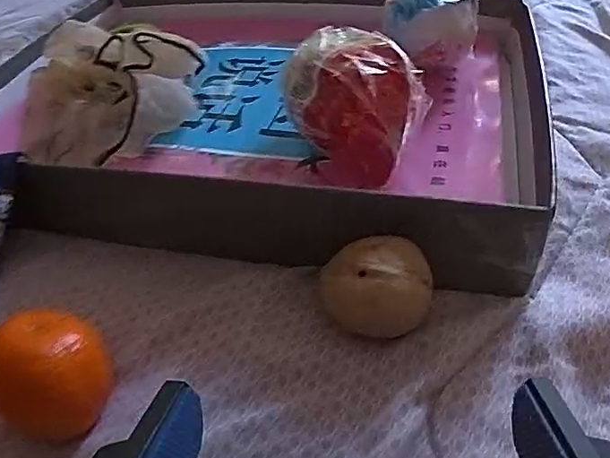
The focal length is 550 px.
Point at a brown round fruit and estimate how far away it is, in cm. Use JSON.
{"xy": [376, 287], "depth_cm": 16.0}
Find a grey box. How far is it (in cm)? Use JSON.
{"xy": [278, 220], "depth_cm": 18.2}
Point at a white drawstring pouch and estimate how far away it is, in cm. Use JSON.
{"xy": [98, 103], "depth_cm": 22.7}
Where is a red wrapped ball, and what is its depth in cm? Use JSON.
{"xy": [358, 121], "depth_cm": 19.9}
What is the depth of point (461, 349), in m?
0.165
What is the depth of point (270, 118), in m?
0.261
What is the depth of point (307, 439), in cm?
14.6
